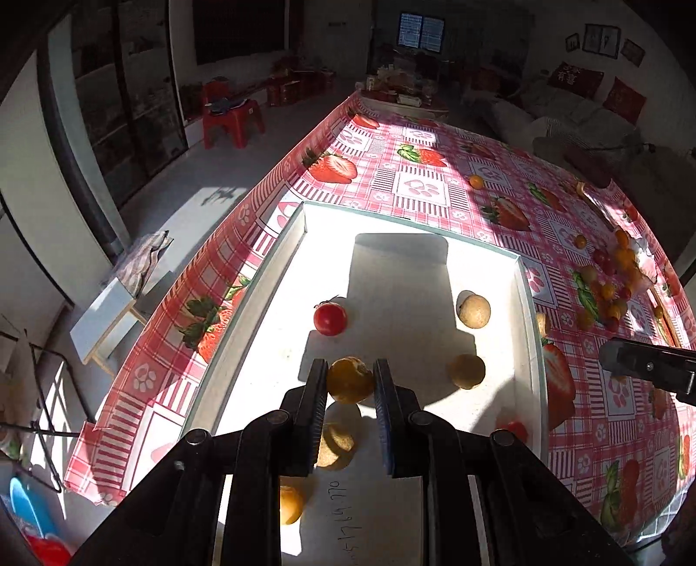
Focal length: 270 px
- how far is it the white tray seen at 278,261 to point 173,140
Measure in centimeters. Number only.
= 197.4
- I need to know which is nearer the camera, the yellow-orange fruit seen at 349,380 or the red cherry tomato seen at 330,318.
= yellow-orange fruit
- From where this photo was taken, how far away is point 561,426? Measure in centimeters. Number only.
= 15.0
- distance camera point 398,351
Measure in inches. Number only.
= 7.2
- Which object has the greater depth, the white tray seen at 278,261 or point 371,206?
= point 371,206
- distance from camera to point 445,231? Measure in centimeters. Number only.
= 21.9
